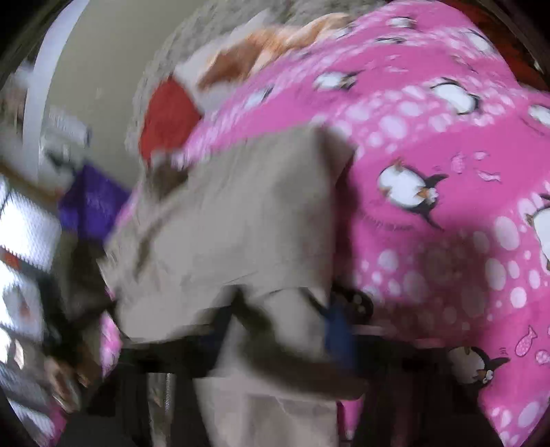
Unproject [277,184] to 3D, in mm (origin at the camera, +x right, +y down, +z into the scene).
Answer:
(-1, -32, 130)

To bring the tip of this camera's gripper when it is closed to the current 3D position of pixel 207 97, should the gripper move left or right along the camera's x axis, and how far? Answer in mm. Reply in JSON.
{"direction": "left", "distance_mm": 227}

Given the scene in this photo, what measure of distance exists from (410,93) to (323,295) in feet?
0.61

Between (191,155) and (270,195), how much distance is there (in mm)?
263

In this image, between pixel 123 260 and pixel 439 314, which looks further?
pixel 123 260

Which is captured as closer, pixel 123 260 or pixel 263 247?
pixel 263 247

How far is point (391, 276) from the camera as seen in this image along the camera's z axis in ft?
0.42

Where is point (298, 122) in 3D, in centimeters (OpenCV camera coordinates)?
(2.0, -11.0, 18.6)

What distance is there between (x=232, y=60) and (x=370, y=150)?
1.630 ft

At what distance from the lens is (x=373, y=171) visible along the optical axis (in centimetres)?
14.6

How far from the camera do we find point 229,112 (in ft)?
0.96

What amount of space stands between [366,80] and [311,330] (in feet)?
0.73

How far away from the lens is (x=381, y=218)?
0.14 metres

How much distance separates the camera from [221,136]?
26.6 centimetres

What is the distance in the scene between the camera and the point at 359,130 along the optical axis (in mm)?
150

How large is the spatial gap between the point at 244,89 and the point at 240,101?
50 mm

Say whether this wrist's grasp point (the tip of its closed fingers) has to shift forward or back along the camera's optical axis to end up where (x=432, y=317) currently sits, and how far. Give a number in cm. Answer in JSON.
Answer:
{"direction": "back", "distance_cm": 2.7}

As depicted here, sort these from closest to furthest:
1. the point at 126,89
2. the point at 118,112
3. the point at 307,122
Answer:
the point at 307,122 < the point at 126,89 < the point at 118,112

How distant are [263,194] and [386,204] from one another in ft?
0.29

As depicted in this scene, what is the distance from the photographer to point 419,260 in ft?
0.39

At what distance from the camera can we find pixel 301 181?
5.00 inches

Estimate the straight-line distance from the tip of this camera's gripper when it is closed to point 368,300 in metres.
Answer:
0.06

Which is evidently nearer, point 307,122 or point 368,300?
point 368,300

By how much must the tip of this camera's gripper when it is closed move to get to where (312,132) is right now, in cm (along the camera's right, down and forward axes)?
(2.3, -10.8, 0.4)

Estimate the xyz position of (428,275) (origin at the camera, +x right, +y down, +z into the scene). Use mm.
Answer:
(99, 26, 112)

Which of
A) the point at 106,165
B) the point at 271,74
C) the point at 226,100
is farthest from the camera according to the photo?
the point at 106,165

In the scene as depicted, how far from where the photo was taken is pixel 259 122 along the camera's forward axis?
220 millimetres
